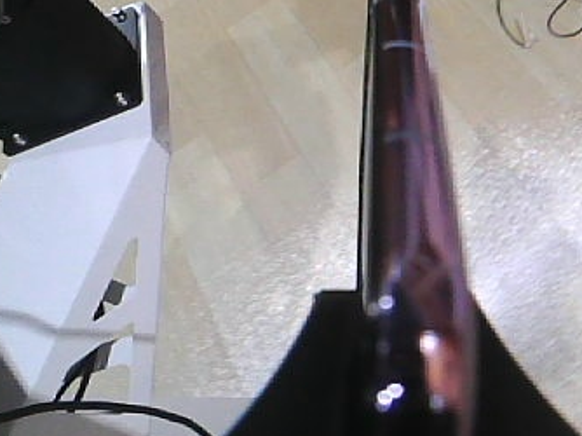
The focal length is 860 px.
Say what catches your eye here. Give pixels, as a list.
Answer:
- phone (401,149)

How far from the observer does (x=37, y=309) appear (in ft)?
1.621

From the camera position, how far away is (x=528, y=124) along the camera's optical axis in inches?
52.47

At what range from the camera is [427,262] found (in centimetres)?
9.8

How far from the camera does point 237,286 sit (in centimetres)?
134.4

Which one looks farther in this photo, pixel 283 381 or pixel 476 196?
pixel 476 196

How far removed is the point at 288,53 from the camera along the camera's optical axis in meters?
1.524

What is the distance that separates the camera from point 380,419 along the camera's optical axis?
9.2 centimetres

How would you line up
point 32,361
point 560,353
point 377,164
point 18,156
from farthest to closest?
point 560,353 > point 18,156 > point 32,361 > point 377,164

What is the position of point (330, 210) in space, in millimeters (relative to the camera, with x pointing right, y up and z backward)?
(62, 11, -1344)

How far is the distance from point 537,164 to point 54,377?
96.7cm

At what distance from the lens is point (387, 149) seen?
0.102 meters

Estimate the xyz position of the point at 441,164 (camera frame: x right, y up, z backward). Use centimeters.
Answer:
(1.7, 0.6, -9.7)

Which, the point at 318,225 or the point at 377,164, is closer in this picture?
the point at 377,164

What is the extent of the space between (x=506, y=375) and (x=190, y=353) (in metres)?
1.256

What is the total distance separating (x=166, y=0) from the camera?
1.702m

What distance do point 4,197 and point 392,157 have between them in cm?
47.6
